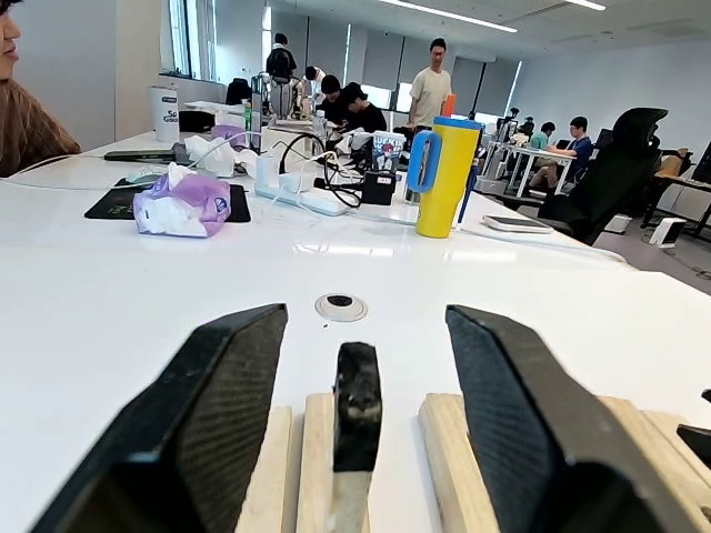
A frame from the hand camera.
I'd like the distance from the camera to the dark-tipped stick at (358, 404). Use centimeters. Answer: Around 8.3 cm.
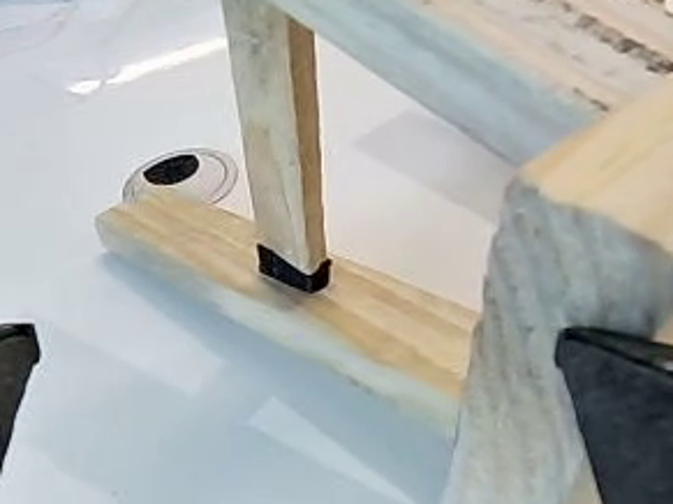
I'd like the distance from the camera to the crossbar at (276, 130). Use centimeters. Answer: Around 18.8 cm.
